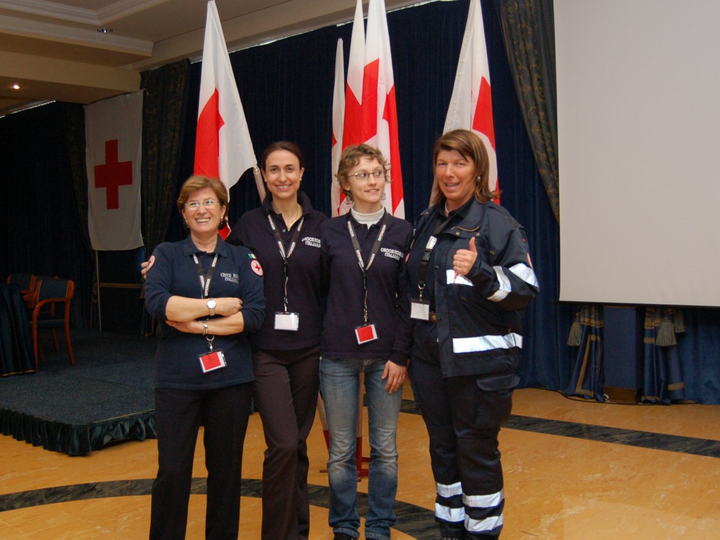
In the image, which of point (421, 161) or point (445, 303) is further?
point (421, 161)

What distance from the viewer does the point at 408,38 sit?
594 centimetres

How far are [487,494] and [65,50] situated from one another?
6779 millimetres

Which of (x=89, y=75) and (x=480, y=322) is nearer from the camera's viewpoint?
(x=480, y=322)

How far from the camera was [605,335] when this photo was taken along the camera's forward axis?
15.9ft

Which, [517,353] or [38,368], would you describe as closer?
[517,353]

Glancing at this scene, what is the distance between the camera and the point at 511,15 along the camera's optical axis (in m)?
5.20

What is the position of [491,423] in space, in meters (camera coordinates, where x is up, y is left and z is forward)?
(-0.49, -0.42, 2.33)

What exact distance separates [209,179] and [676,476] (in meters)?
2.55

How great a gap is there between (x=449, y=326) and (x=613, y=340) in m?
2.86

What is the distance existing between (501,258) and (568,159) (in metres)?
2.87

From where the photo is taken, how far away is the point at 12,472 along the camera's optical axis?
373 cm

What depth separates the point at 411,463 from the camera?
3.69m

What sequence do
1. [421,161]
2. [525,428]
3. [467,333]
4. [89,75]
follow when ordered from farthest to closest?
1. [89,75]
2. [421,161]
3. [525,428]
4. [467,333]

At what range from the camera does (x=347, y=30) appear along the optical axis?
6.36 metres

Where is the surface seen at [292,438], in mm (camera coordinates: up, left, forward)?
(-577, 231, 2463)

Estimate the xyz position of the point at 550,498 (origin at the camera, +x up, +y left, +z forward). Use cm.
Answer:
(-99, -83, 316)

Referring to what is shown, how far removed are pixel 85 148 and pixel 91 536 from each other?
7.32m

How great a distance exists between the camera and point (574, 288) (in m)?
4.95

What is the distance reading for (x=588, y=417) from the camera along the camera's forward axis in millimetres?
4514

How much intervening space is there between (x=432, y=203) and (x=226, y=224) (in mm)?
943

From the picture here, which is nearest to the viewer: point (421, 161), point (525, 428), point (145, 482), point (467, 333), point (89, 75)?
point (467, 333)

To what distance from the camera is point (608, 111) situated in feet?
15.5
